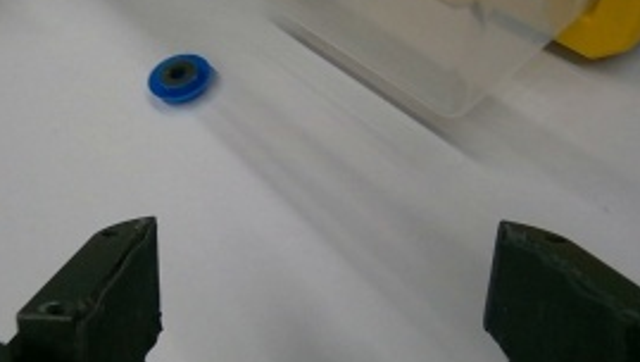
<question>Which lies at the greater depth: the spot at pixel column 251, row 139 or the spot at pixel column 60, row 263?</question>
<answer>the spot at pixel column 251, row 139</answer>
<question>the depth at the spot at pixel column 127, row 325? (Unit: meters)</question>
<answer>0.078 m</answer>
<question>What's the depth of the spot at pixel column 55, row 236 in this frame? (Unit: meters)</question>
<answer>0.195 m</answer>
